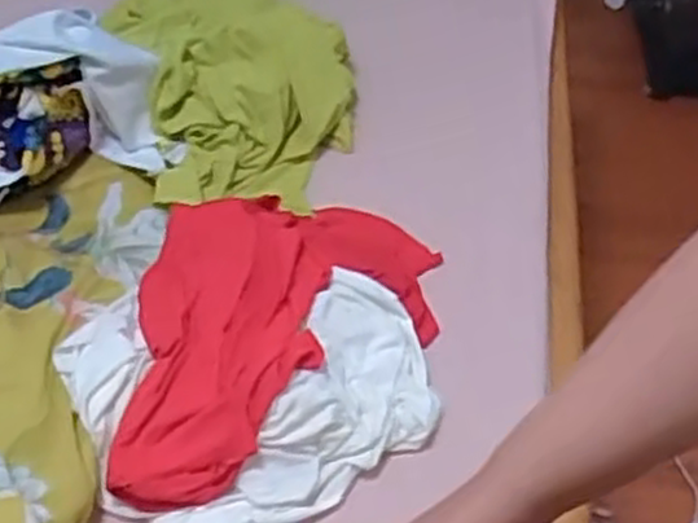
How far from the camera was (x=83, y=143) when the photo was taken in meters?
1.117

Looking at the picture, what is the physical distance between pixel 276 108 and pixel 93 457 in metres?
0.474

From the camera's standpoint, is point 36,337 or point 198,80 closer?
point 36,337

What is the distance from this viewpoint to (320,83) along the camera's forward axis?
1.179 m

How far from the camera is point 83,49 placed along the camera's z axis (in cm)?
107.4

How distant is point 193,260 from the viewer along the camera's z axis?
3.136ft

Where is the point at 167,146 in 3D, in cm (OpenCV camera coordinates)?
(-21.3, -13.5, 114.0)

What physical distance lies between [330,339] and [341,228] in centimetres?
17.1

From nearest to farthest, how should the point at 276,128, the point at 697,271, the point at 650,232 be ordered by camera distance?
the point at 697,271, the point at 276,128, the point at 650,232

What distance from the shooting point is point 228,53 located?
113.6 centimetres

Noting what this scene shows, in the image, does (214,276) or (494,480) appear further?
(214,276)

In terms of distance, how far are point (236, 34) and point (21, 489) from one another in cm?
57.4

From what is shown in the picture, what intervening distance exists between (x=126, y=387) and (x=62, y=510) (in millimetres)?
131

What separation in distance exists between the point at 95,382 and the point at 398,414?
0.287m

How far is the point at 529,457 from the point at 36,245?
677mm

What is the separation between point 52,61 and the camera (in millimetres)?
1062

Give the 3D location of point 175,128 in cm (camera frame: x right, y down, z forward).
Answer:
(-20.4, -15.6, 114.2)

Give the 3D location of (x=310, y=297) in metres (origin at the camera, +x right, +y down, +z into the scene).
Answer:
(-0.038, 0.036, 0.953)

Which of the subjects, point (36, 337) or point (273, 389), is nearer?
point (273, 389)

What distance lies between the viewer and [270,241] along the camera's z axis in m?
1.001

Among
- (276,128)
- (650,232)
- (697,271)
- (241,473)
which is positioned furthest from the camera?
(650,232)

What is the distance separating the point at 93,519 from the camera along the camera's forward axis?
2.845ft

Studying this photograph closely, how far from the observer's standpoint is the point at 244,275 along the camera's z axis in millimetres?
949
